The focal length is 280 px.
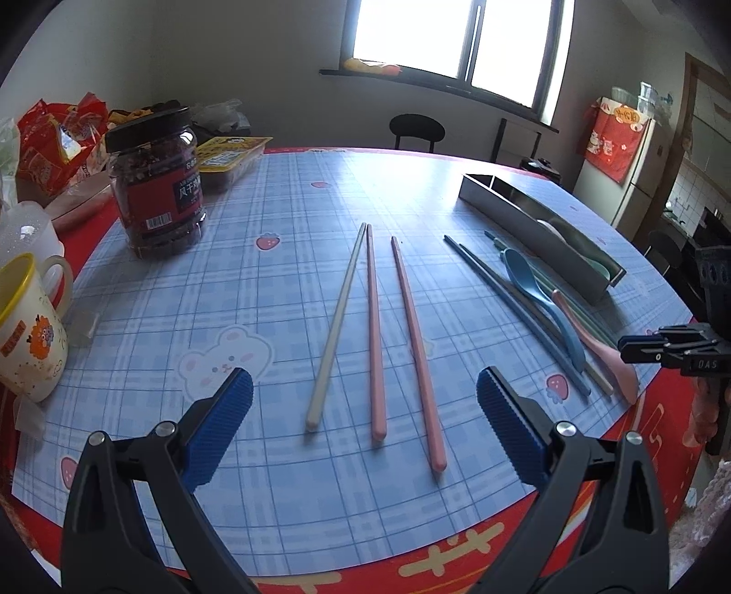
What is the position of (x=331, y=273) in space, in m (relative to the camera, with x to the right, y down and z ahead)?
(-0.029, -0.016, 0.240)

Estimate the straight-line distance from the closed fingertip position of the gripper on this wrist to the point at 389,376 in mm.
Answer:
50

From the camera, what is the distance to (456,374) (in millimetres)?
179

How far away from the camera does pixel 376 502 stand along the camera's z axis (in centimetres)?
11.4

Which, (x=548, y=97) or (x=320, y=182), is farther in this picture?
(x=548, y=97)

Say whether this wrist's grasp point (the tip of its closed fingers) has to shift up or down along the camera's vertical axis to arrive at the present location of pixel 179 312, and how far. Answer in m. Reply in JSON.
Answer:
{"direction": "up", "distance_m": 0.020}

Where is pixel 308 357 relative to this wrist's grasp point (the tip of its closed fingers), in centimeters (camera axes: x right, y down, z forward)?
(-3.7, 0.7, 4.6)

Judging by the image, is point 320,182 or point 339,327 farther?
point 320,182

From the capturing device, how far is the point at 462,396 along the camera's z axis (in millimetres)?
167

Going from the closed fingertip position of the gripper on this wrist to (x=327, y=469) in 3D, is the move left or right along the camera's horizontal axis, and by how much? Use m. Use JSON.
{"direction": "left", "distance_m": 0.020}

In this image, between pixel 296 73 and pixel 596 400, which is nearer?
pixel 596 400

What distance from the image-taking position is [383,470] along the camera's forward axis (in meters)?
0.128

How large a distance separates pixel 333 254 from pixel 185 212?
154 mm

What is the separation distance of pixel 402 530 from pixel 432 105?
1516 millimetres

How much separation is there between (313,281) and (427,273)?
0.104 metres

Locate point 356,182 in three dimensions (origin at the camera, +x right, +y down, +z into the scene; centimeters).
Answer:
(-1.4, -16.8, 40.3)

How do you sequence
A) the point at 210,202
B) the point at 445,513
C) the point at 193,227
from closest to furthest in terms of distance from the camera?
the point at 445,513, the point at 193,227, the point at 210,202

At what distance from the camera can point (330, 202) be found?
0.341 metres

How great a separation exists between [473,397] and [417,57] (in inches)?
62.11

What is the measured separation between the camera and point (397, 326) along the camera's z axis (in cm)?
20.6

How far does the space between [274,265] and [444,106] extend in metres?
1.389

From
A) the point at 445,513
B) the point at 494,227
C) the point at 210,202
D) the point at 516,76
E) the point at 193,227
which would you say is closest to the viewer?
the point at 445,513

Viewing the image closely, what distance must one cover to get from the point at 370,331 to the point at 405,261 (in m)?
0.096

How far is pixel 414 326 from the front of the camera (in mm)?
201

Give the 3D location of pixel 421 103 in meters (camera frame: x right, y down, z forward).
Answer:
(0.272, -0.926, 1.126)

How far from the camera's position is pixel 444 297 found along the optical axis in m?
0.236

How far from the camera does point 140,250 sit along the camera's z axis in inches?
8.31
